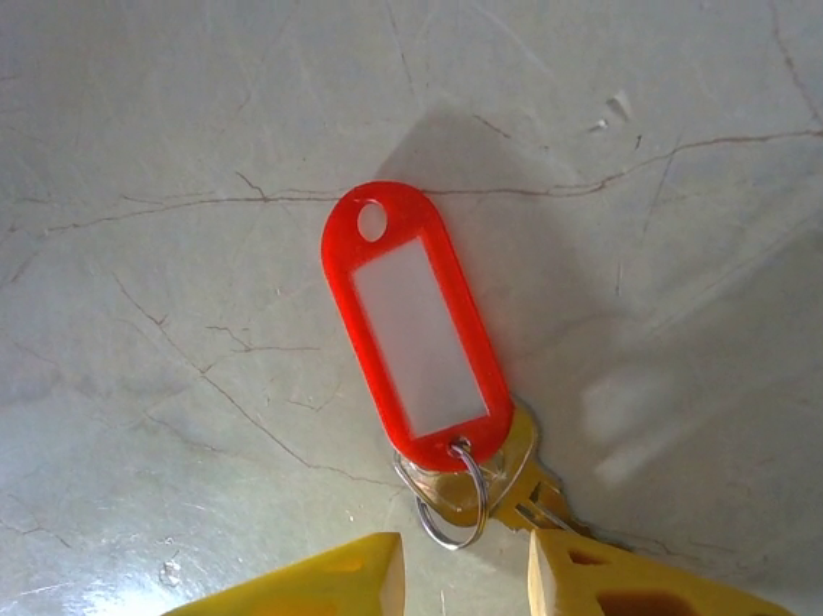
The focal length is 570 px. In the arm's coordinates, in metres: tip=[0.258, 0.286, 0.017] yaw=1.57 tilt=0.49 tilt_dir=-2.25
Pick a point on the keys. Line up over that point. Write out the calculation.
Keys: at (492, 485)
Spot straight below the gripper: (479, 545)
Offset right in the picture: about 0.003 m
Offset up in the picture: about 0.012 m
Picture right, in the arm's axes = (cos(yaw), sin(yaw)) = (cos(1.57), sin(1.57)) = (0.001, 1.000)
Picture up, in the arm's axes = (-sin(yaw), cos(yaw)) = (-1.000, 0.001)
Move = offset right * picture right + offset up * picture up = 0.003 * (0.001, 1.000) + 0.012 * (-1.000, 0.001) = (-0.012, 0.003) m
Goal = tip + move = (0.258, 0.286) + (-0.012, 0.003) = (0.246, 0.289) m
Length of the move = sqrt((-0.012)^2 + 0.003^2) = 0.012 m
Lined up before the move (within 0.02 m)? 0.012 < 0.02, so yes
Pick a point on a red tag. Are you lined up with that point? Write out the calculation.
Red tag: at (415, 347)
Spot straight below the gripper: (479, 545)
Offset right in the picture: about -0.011 m
Offset up in the picture: about 0.034 m
Picture right, in the arm's axes = (cos(yaw), sin(yaw)) = (cos(1.57), sin(1.57)) = (0.001, 1.000)
Picture up, in the arm's axes = (-sin(yaw), cos(yaw)) = (-1.000, 0.001)
Move = offset right * picture right + offset up * picture up = -0.011 * (0.001, 1.000) + 0.034 * (-1.000, 0.001) = (-0.034, -0.011) m
Goal = tip + move = (0.258, 0.286) + (-0.034, -0.011) = (0.224, 0.275) m
Length of the move = sqrt((-0.034)^2 + (-0.011)^2) = 0.036 m
Lined up (within 0.02 m)? 0.036 >= 0.02, so no
